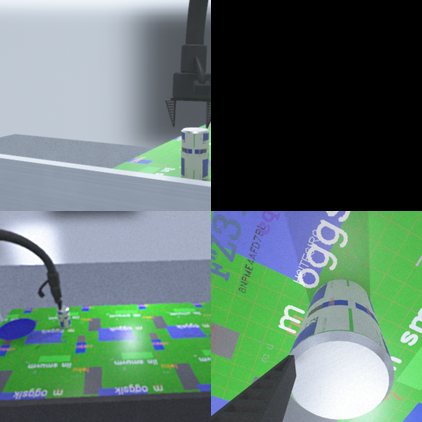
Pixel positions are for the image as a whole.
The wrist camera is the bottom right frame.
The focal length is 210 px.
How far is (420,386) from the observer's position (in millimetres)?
263

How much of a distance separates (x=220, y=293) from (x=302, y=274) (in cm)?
9.3

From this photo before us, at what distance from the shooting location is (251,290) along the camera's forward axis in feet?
0.772

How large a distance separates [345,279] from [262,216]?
9.8cm

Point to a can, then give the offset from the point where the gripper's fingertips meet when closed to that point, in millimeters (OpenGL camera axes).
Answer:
(341, 354), offset (-13, 6, -7)

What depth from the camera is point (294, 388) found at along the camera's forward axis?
125mm

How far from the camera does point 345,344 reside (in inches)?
4.28

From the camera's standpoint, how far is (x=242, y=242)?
0.707 feet

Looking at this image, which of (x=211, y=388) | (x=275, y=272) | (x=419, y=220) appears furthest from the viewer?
(x=211, y=388)

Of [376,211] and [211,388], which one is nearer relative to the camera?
[376,211]

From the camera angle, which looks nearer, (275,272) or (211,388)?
(275,272)

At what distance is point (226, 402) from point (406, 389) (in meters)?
0.250

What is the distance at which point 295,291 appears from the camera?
0.753 ft

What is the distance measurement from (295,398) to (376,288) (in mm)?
142

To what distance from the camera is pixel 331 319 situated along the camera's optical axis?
125 millimetres

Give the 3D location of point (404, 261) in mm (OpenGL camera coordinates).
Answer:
(90, 57, -202)

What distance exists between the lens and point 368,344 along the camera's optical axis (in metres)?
0.109

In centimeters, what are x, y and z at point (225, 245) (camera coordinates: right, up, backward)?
(-8.9, 7.0, -21.9)
